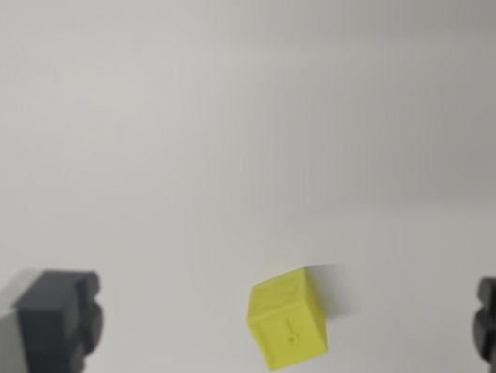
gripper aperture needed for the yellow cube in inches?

Close to 2.6in.

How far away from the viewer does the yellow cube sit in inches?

15.9in, roughly.

